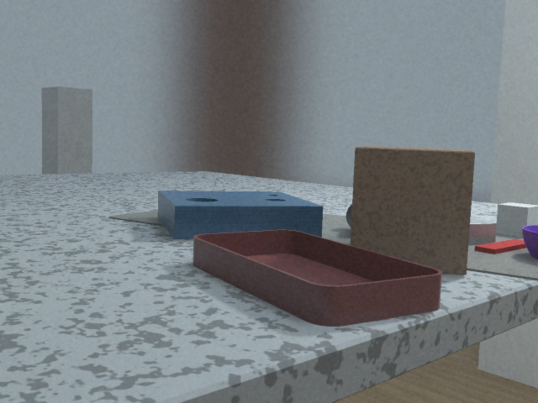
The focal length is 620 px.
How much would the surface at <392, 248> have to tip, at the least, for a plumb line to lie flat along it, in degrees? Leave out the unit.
0
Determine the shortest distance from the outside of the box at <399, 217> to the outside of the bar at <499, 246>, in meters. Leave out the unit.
0.013
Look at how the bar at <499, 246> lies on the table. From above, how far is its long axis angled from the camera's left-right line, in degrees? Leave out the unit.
42
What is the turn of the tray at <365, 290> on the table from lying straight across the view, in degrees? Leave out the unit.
59
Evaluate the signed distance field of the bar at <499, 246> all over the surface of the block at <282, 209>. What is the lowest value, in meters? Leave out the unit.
0.137
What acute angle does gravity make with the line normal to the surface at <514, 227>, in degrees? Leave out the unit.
90
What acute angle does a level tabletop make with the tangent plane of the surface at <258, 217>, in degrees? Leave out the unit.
90
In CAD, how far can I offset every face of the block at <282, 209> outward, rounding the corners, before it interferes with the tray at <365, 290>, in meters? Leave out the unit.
0.072
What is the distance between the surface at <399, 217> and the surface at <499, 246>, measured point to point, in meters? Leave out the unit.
0.146
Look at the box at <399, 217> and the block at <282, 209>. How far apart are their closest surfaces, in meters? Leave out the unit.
0.042
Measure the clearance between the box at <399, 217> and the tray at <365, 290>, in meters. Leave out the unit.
0.015
